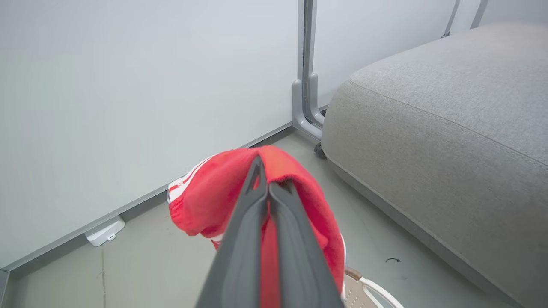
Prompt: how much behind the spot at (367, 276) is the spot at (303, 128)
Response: ~345 mm.

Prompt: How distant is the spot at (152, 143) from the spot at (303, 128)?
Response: ~514 mm.

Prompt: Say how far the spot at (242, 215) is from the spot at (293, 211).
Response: ~17 mm.

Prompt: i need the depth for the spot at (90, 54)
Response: ~381 mm.

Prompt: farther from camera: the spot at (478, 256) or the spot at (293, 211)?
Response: The spot at (478, 256).

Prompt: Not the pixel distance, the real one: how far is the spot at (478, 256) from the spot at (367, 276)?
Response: ~216 mm.

